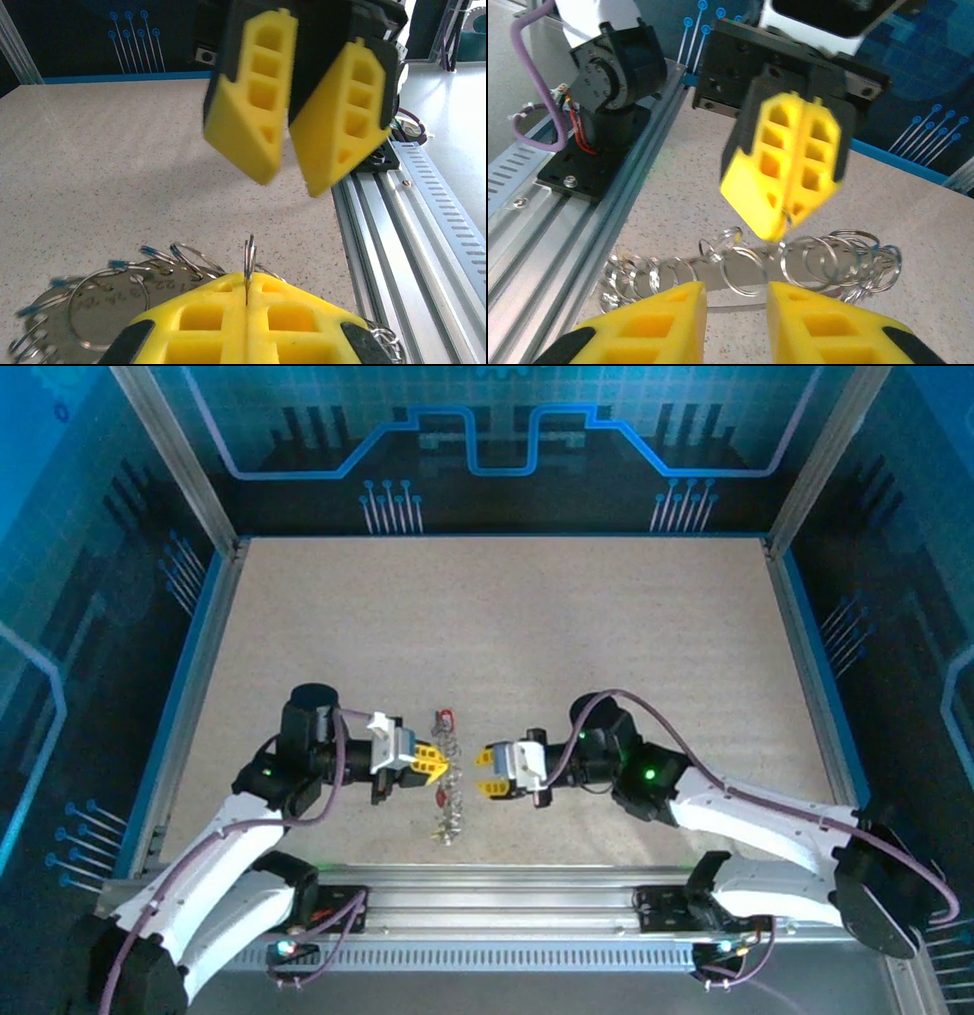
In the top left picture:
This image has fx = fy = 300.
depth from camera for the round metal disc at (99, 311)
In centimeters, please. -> about 25.6 cm
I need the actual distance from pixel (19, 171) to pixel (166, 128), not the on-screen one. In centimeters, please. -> about 24.0 cm
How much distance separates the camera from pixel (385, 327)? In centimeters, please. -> about 25.5 cm
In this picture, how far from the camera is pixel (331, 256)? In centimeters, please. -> about 31.3 cm
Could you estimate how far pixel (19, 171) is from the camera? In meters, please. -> about 0.461 m
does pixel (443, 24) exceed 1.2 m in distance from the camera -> no
